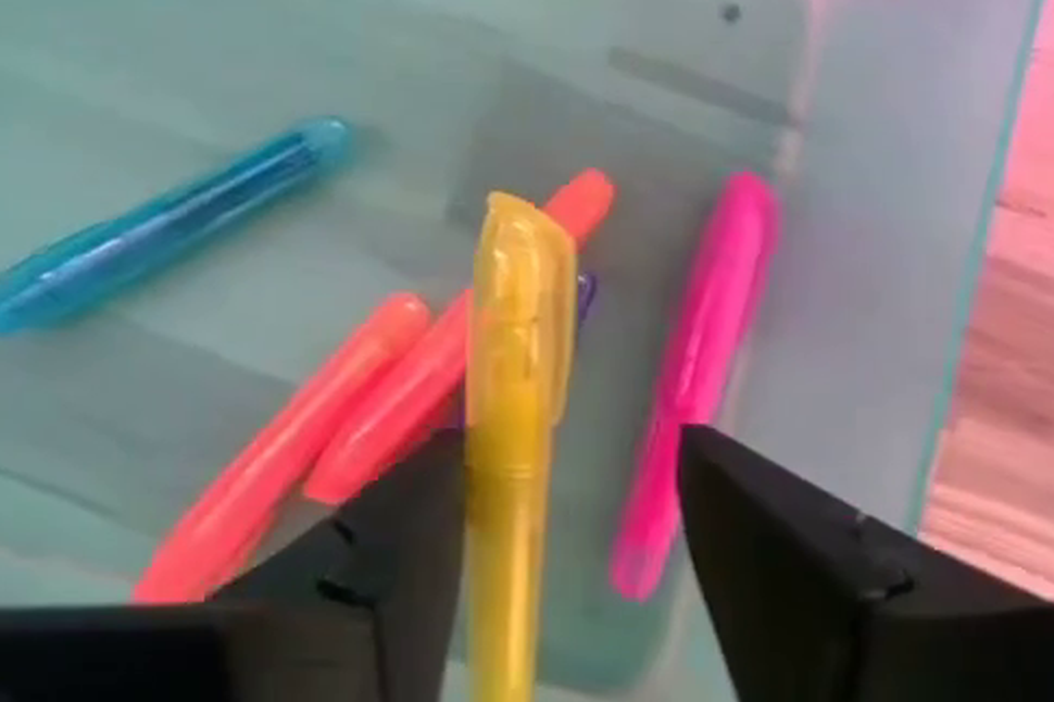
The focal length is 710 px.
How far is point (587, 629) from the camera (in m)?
0.152
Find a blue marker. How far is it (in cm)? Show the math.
Pixel: (116, 253)
Opposite edges: (152, 201), (179, 255)
Apparent size = sqrt((179 - 152)^2 + (255 - 201)^2) = 60 px
Real size: about 1.3 cm
Distance = focal length * real size / apparent size = 710 * 1.3 / 60 = 15.4 cm
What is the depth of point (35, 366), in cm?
15.7
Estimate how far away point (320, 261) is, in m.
0.154
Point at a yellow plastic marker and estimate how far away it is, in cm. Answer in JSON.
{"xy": [527, 255], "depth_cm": 10.5}
